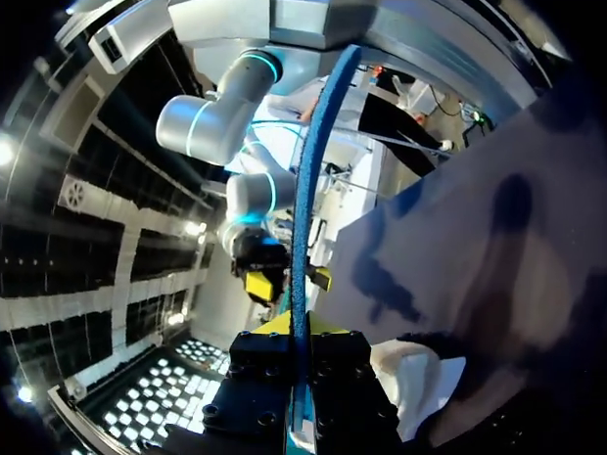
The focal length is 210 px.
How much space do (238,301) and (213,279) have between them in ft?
3.654

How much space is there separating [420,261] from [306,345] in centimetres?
31.0

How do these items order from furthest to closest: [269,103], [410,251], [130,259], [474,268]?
[130,259] > [269,103] > [410,251] > [474,268]

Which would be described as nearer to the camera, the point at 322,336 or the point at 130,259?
the point at 322,336

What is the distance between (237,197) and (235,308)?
675.3cm

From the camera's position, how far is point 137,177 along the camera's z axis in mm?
3390

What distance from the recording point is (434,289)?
25.5cm

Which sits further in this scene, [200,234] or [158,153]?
[200,234]

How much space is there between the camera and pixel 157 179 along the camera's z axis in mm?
4042

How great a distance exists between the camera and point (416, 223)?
0.362m

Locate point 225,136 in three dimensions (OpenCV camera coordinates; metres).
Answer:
(-0.140, -0.166, 0.332)

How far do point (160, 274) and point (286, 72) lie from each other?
6.410 meters

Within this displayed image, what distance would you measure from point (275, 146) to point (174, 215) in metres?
4.699

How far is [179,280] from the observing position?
5854mm

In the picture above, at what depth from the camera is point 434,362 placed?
151mm

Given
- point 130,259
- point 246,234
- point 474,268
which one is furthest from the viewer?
point 130,259

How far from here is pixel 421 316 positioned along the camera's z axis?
0.261 meters

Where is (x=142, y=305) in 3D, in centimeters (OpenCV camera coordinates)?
(-458.9, 220.0, 426.9)

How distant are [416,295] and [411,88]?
7.390 feet

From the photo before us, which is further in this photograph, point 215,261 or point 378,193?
point 215,261

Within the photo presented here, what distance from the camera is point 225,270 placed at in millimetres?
6362

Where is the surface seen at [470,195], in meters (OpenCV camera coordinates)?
(0.240, -0.048, 0.225)

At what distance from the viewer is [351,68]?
0.206ft
